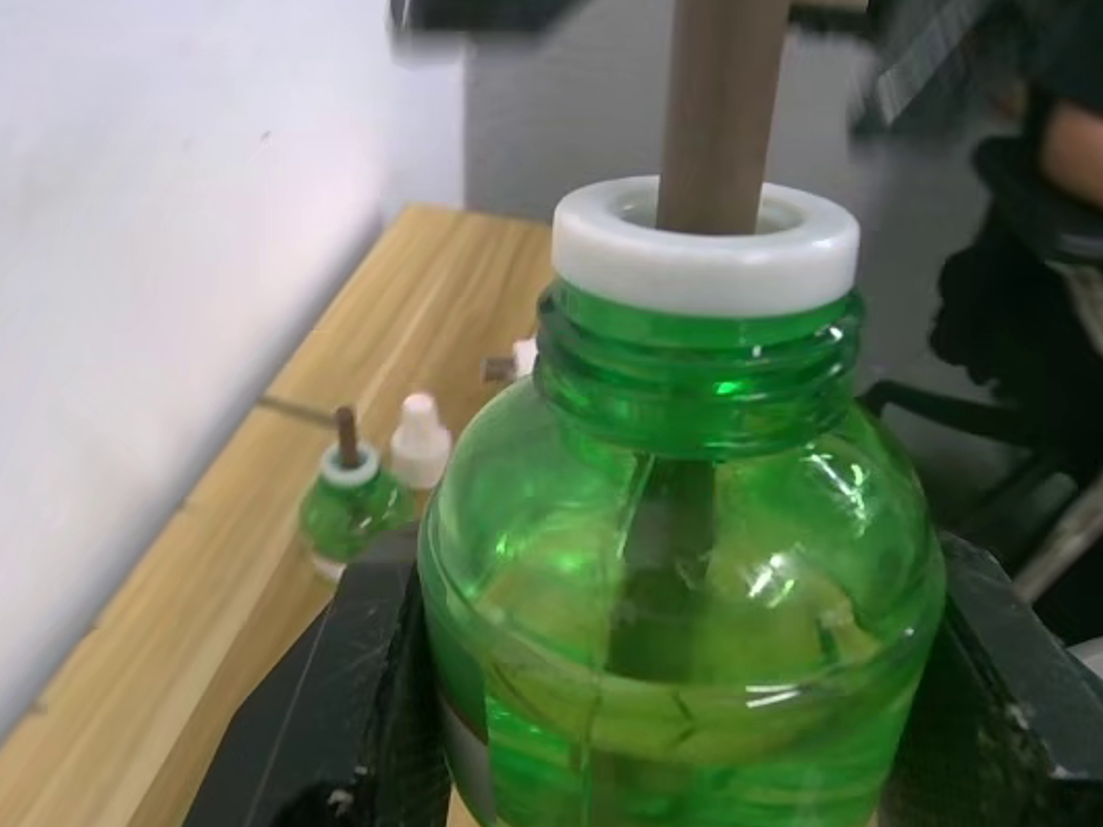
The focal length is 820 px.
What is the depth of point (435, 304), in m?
0.488
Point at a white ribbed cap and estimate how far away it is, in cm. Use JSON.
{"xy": [794, 267], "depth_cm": 5.7}
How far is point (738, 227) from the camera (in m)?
0.064
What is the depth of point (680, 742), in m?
0.062
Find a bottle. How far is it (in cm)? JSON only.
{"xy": [719, 520], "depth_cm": 6.3}
